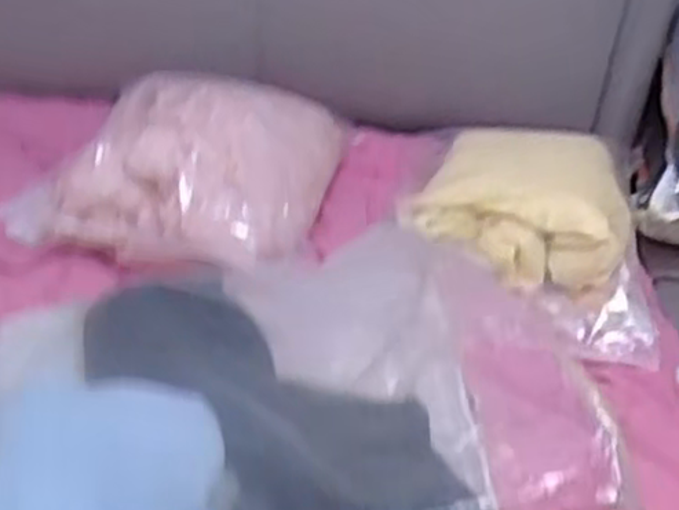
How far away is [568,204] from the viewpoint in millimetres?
975

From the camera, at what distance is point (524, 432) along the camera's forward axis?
2.684 ft

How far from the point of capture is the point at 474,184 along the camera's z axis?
101.7 cm

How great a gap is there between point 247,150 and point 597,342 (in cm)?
38.2

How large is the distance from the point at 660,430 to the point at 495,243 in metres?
0.242

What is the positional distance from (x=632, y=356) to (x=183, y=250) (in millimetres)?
429

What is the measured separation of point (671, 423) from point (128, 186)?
55.5 cm

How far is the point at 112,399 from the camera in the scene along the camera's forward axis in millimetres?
584

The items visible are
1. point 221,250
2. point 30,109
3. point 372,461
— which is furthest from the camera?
point 30,109

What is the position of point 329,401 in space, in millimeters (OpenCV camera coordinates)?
(-7, 90, 582)

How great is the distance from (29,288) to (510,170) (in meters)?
0.516

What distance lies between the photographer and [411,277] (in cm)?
97.7

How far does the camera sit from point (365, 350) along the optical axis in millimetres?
1000

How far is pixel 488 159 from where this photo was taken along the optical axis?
1.045 m

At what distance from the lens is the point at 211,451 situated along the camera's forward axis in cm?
57.4

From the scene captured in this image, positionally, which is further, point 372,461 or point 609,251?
point 609,251

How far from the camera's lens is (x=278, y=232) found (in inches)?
37.47

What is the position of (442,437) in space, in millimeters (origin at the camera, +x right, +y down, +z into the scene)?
(79, 143, 751)

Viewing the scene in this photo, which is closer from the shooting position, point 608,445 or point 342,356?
point 608,445

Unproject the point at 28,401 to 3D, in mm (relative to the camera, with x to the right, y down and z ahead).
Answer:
(-201, 95, 587)

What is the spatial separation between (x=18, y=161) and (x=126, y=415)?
23.49 inches

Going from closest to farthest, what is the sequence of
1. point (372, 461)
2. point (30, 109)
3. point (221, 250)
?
1. point (372, 461)
2. point (221, 250)
3. point (30, 109)
